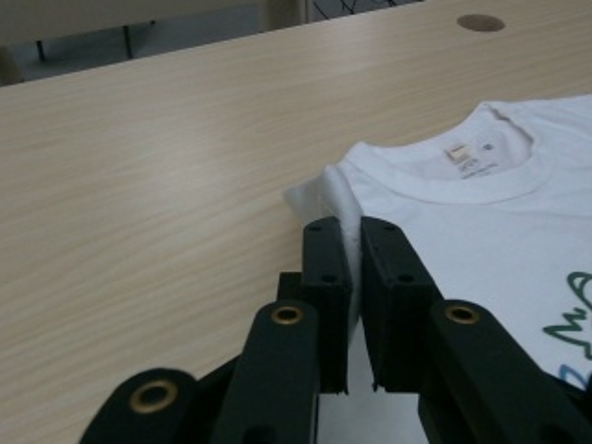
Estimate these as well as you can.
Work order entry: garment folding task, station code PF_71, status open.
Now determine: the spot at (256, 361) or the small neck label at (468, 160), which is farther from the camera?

small neck label at (468, 160)

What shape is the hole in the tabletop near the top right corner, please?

Round

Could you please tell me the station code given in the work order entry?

PF_71

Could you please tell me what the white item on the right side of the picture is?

It is a white T-shirt.

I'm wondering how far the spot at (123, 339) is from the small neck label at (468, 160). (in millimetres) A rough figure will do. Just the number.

231

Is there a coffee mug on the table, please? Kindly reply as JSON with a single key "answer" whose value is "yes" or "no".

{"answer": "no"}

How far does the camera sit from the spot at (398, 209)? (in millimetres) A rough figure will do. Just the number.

232

